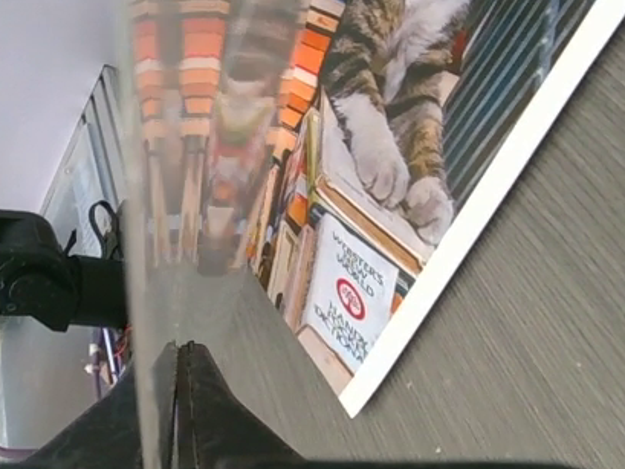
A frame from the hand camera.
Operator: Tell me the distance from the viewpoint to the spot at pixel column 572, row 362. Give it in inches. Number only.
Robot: 11.0
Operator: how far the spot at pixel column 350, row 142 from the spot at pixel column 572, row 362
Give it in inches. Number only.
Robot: 6.9
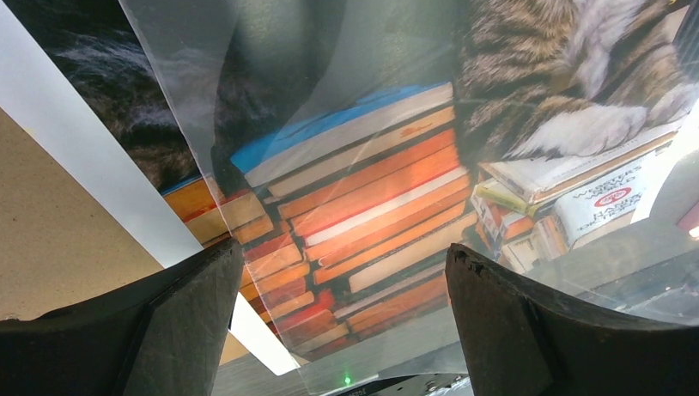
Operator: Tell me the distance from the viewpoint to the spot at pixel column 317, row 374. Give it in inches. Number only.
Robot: 10.5
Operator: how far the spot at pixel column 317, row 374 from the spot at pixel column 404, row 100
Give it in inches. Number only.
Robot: 8.4
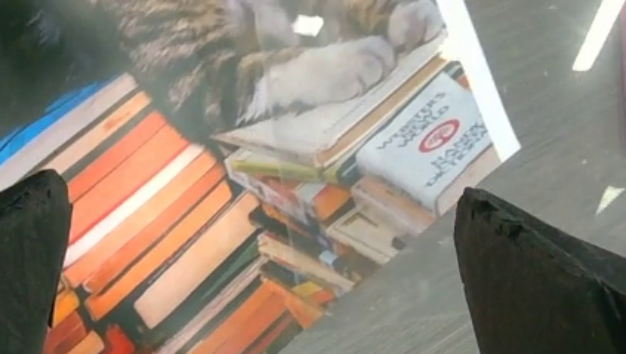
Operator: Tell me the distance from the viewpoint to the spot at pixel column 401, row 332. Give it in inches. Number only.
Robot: 15.9
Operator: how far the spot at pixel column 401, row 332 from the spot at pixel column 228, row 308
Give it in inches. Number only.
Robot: 4.9
